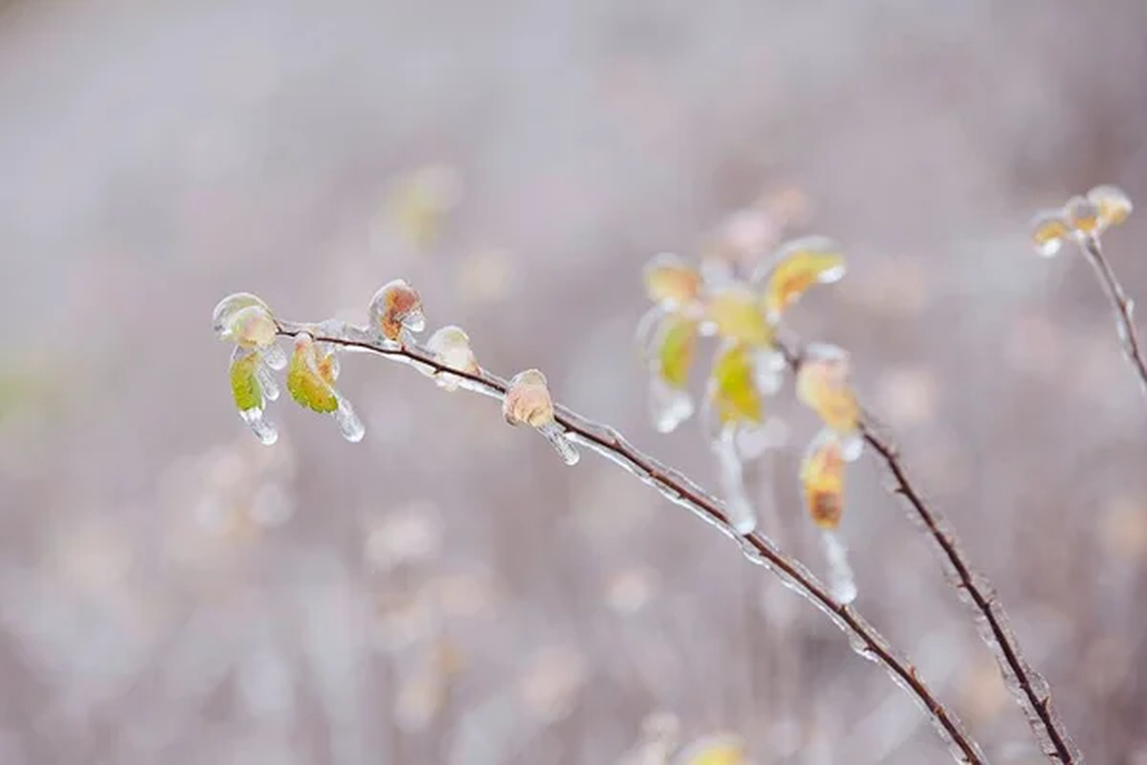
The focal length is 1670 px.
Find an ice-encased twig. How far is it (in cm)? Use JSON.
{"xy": [710, 517], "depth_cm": 29.4}
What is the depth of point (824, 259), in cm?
28.3
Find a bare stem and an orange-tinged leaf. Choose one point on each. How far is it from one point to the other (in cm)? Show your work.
Bare stem: at (1119, 308), depth: about 33.0 cm
Orange-tinged leaf: at (824, 480), depth: about 27.7 cm
Difference across the image: about 7.3 cm
Depth difference = 33.0 - 27.7 = 5.3 cm
Distance = sqrt(difference across the image^2 + depth difference^2) = sqrt(7.3^2 + 5.3^2) = 9.0 cm
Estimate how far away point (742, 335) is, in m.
0.27
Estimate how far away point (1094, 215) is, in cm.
32.1
